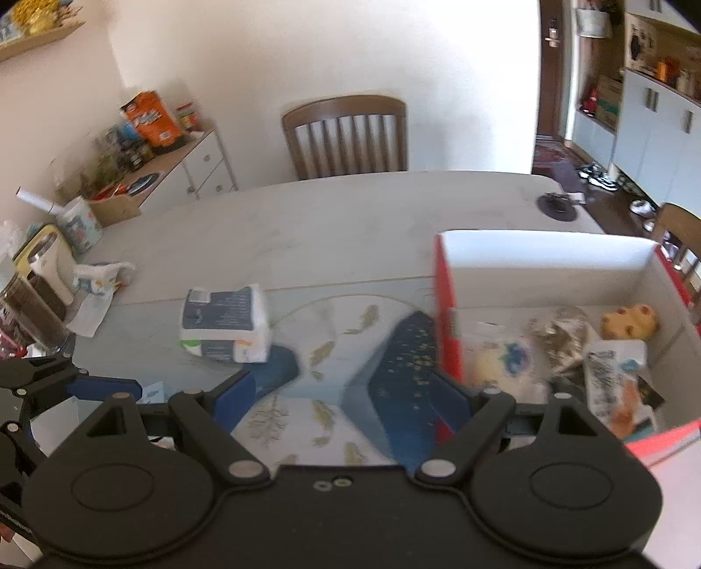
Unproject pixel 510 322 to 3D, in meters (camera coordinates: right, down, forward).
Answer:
(0.188, 0.026, 0.334)

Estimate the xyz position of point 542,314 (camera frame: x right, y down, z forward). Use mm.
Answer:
(233, 18, 332)

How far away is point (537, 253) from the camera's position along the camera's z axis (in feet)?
0.943

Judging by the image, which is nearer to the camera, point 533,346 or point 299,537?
point 299,537

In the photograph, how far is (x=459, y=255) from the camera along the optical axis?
0.303 m

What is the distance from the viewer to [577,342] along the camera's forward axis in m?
0.256

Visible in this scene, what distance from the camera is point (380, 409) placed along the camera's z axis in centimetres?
29.9

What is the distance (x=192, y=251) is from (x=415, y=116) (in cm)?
96.5

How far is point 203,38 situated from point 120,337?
3.574 feet

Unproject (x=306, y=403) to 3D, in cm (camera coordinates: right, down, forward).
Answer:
(-3.6, 10.4, 31.4)

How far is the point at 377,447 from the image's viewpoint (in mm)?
273

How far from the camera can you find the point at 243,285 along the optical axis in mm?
447

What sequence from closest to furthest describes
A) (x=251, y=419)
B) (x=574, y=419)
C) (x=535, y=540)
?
(x=535, y=540) < (x=574, y=419) < (x=251, y=419)

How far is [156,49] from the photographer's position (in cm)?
81.3

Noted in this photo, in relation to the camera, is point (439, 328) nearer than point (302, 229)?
Yes

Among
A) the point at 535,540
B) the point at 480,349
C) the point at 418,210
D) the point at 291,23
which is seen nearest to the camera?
the point at 535,540

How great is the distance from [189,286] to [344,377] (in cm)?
29.4

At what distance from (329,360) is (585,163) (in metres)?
2.906

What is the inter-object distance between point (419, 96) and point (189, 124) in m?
0.854

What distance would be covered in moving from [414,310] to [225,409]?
29.5 cm

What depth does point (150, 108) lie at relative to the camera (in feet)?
2.675

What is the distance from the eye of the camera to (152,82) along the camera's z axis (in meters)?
0.916
